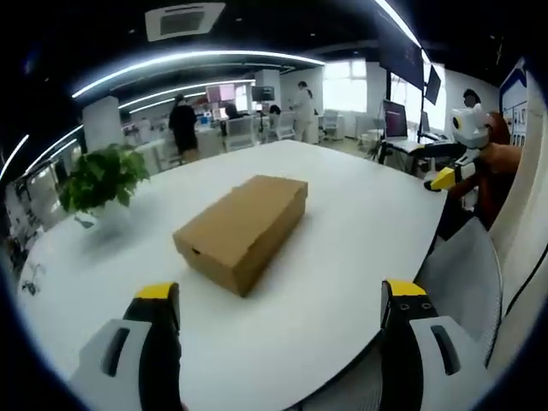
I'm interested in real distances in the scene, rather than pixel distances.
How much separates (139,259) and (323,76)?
6.416m

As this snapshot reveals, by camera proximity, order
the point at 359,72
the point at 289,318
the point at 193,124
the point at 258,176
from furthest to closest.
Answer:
the point at 359,72 > the point at 193,124 > the point at 258,176 > the point at 289,318

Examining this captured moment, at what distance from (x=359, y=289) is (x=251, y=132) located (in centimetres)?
288.4

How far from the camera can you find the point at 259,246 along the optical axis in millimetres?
289

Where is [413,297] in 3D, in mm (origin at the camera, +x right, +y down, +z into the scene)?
(74, 52, 69)

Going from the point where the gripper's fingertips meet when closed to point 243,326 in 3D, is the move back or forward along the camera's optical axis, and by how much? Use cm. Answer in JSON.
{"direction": "forward", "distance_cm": 10.8}

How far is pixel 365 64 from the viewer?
3522 mm

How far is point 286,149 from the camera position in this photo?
1101 mm

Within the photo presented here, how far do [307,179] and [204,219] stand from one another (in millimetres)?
460

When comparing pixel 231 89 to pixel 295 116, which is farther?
pixel 295 116

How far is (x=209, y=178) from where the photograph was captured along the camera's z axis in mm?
766

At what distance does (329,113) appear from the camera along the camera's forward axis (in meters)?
4.464

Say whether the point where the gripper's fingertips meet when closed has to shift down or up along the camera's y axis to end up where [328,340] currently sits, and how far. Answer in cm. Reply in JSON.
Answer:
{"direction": "down", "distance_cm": 15.1}

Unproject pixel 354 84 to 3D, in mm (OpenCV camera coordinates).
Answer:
(2143, -3478, 4104)

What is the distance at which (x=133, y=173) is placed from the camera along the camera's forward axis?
1.459 feet

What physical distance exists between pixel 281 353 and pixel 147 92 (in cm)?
691.0

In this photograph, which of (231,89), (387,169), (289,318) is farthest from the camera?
(231,89)

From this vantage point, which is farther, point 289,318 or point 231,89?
point 231,89

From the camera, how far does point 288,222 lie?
0.395 meters

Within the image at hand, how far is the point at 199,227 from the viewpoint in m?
0.310

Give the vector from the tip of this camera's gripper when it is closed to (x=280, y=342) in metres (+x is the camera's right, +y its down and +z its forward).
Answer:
(0.003, 0.153, 0.083)

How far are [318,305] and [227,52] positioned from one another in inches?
190.53

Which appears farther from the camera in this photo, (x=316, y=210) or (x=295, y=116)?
(x=295, y=116)

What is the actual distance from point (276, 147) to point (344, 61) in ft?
17.103

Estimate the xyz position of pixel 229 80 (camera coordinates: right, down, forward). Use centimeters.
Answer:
(-182.6, -444.3, 525.6)

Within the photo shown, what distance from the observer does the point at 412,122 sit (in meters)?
3.192

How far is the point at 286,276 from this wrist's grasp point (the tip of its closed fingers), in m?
0.212
